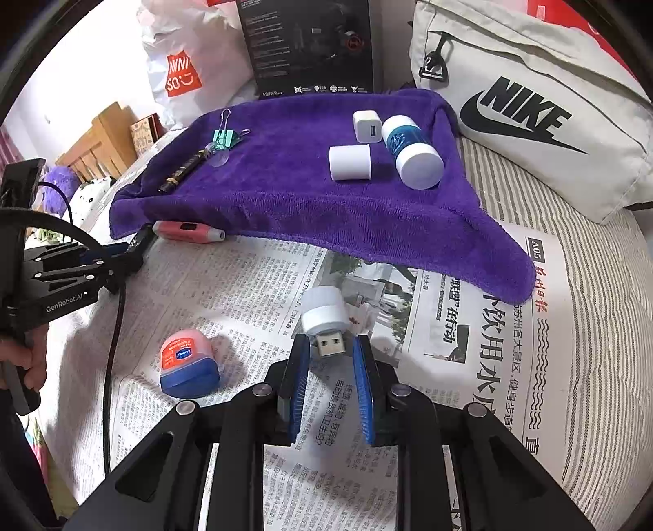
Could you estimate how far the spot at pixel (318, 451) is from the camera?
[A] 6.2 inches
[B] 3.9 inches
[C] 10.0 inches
B
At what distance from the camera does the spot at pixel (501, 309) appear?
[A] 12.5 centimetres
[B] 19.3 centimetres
A
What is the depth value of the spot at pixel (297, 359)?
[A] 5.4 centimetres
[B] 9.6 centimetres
B
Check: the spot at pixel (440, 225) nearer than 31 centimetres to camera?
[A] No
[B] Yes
B
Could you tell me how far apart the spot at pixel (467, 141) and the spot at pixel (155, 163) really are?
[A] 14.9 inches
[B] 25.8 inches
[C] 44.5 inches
A
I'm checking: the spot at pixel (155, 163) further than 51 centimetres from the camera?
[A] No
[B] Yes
A
